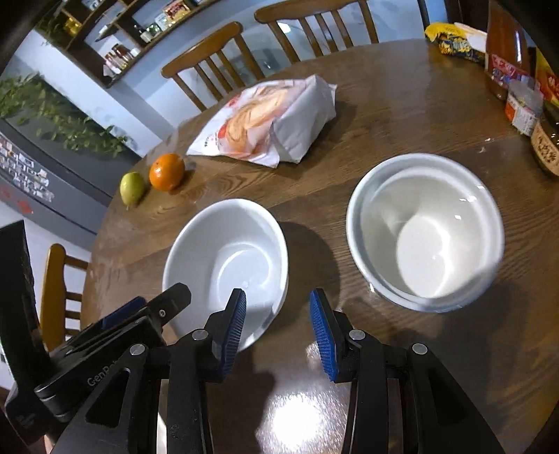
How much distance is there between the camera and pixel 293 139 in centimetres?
18.4

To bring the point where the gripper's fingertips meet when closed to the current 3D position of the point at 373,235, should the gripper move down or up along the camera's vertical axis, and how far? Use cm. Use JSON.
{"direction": "up", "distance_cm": 3.9}

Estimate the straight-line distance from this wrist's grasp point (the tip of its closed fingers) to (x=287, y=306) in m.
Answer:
0.039

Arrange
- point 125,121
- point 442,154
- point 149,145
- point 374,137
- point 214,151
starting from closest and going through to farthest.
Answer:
point 442,154
point 374,137
point 214,151
point 125,121
point 149,145

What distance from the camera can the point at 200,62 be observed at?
0.729 m

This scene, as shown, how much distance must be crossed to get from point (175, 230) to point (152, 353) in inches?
8.92

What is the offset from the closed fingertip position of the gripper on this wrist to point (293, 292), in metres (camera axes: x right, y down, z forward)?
(0.012, 0.005, 0.037)

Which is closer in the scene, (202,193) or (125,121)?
(202,193)

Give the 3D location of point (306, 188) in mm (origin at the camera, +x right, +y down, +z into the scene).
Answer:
(28, -48, 198)

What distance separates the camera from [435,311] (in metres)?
0.070

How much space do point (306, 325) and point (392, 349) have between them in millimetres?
86

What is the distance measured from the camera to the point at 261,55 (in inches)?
33.12

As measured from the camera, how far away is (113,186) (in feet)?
3.250

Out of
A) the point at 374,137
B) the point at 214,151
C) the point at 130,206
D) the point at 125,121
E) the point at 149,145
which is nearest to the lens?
the point at 374,137

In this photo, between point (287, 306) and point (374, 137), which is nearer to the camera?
point (287, 306)

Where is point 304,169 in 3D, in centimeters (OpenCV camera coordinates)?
(2.7, -7.0, 20.8)

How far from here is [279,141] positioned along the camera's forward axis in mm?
179

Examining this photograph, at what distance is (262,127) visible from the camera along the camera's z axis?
17.4 cm

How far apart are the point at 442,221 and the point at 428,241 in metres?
0.019

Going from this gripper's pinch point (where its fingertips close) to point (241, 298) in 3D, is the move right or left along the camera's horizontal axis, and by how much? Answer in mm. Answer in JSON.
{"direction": "left", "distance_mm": 20}

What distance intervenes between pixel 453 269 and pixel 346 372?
0.107 m

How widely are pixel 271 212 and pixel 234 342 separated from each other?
13.9 centimetres

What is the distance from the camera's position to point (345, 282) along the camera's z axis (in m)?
0.151

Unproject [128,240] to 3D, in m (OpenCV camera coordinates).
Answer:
(-0.280, 0.003, 0.335)

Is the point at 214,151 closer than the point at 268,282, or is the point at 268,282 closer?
the point at 268,282

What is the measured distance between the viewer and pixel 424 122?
0.166 meters

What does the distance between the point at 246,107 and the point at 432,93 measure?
0.788 ft
